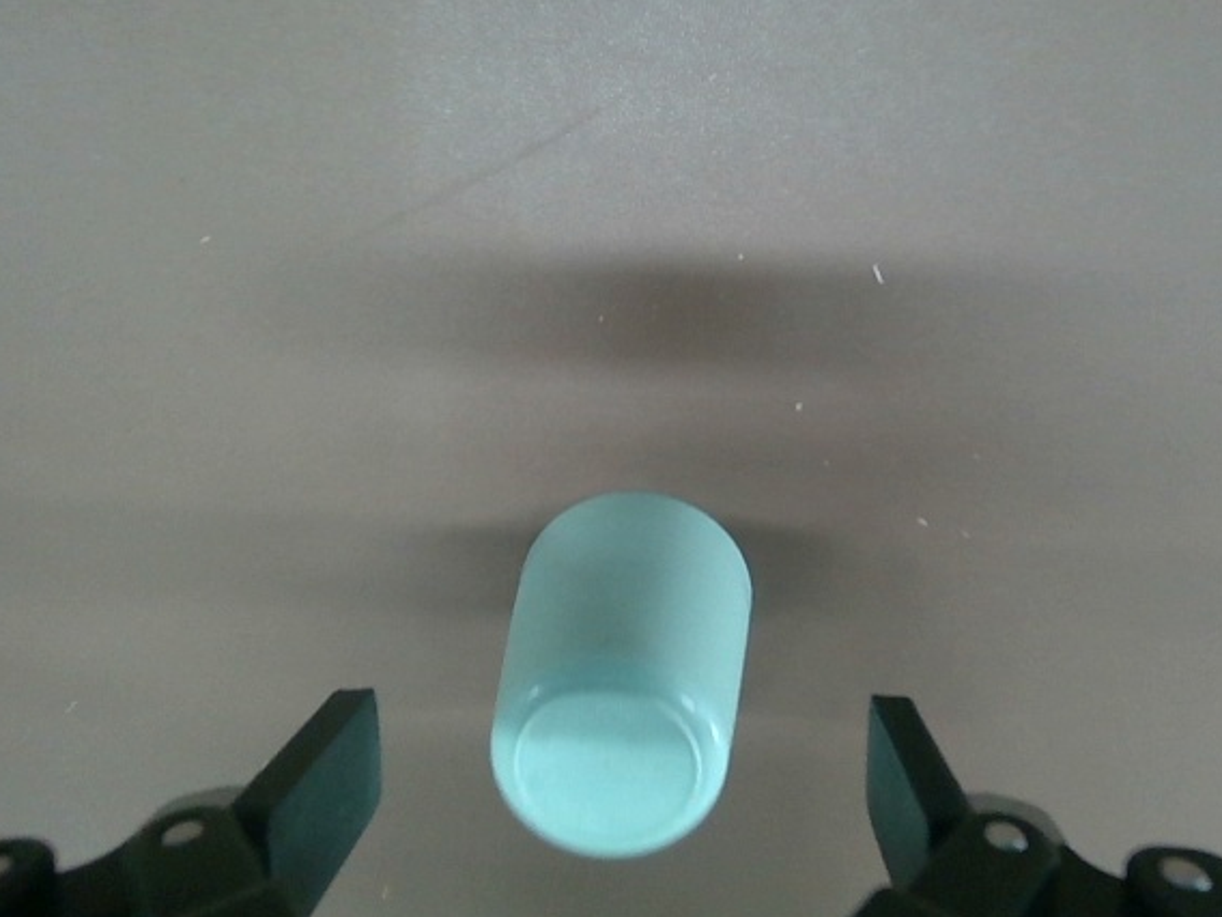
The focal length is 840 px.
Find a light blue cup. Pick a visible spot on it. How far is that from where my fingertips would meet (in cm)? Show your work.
Where the fingertips would meet: pixel (632, 715), depth ≈ 16.4 cm
Light blue cup: pixel (618, 700), depth ≈ 18.4 cm
Ahead = object depth - fingertip depth = 18.4 - 16.4 = 2.0 cm
Right of the fingertips ≈ -0.4 cm
Down from the fingertips ≈ 0.4 cm
Straight-line distance = √(ahead² + right² + down²) = √(2.0² + (-0.4)² + 0.4²) = 2.1 cm
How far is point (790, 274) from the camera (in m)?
0.243
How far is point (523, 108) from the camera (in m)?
0.232
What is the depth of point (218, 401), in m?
0.256
